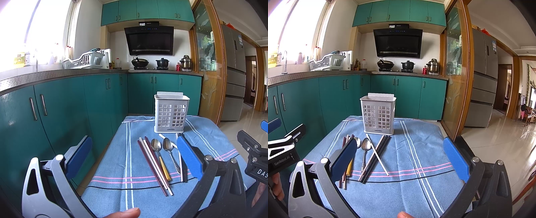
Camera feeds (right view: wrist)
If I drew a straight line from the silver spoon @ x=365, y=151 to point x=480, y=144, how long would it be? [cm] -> Roughly 155.0 centimetres
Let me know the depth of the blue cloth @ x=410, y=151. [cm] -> Roughly 35.3 centimetres
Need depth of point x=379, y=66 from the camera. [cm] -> Roughly 175.5 centimetres
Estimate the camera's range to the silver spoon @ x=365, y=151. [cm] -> Roughly 33.0 centimetres
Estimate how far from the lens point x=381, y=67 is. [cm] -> Roughly 175.4 centimetres
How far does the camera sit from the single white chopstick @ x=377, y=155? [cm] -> Roughly 30.1 centimetres
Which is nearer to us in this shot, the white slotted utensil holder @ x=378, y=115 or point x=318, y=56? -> The white slotted utensil holder @ x=378, y=115
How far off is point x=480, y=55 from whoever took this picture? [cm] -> Roughly 117.7 centimetres
